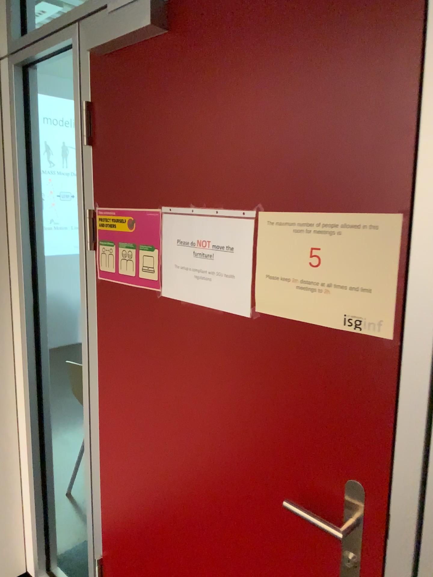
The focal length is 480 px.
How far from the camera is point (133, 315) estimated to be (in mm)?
1320

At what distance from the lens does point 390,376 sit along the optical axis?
817 mm

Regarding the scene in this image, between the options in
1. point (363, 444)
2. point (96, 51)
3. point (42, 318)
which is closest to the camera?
point (363, 444)

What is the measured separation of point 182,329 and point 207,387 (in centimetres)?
15

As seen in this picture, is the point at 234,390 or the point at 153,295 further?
the point at 153,295

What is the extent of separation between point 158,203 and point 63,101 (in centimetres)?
91

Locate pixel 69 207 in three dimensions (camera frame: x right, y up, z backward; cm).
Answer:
(-58, 30, -192)

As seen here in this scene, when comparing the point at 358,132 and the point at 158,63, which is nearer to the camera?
the point at 358,132

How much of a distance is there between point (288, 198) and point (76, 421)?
167 centimetres

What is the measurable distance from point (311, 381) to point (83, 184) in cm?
90

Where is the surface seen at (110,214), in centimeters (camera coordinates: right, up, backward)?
(-29, 19, -134)

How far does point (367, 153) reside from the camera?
31.8 inches

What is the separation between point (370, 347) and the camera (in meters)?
0.84

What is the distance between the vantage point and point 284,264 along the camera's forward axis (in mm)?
946

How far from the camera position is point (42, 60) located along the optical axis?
175 cm

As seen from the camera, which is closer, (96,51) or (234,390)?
(234,390)

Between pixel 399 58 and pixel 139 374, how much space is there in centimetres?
97

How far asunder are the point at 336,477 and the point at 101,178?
3.23ft

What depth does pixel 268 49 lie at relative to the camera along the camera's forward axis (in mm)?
927

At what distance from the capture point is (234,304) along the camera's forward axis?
3.44 feet

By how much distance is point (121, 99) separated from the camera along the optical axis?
4.15ft

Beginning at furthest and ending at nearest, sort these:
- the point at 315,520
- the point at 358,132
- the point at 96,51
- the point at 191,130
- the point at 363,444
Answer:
the point at 96,51
the point at 191,130
the point at 315,520
the point at 363,444
the point at 358,132

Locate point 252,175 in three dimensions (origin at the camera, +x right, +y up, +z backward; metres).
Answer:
(0.08, 0.22, -0.99)
